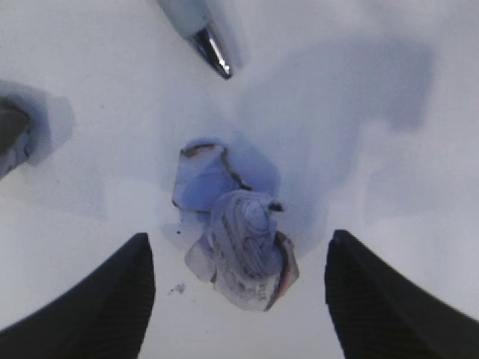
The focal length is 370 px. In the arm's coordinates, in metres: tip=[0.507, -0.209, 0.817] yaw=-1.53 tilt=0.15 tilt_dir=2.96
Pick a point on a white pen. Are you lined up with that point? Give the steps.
White pen: at (188, 15)
Spot straight below the gripper: (237, 242)
Offset right in the image ≈ -0.014 m
Offset up in the image ≈ 0.067 m
Image right, in the arm's axes = (cos(yaw), sin(yaw)) = (cos(-1.53), sin(-1.53)) = (0.041, -0.999)
Image up, in the arm's axes = (-sin(yaw), cos(yaw)) = (0.999, 0.041)
Move = offset right * image right + offset up * image up = -0.014 * (0.041, -0.999) + 0.067 * (0.999, 0.041) = (0.066, 0.017) m
New position = tip + move = (0.507, -0.209) + (0.066, 0.017) = (0.573, -0.192) m
Length of the move = sqrt(0.066^2 + 0.017^2) = 0.068 m
Lined up (within 0.02 m)? 0.068 >= 0.02, so no
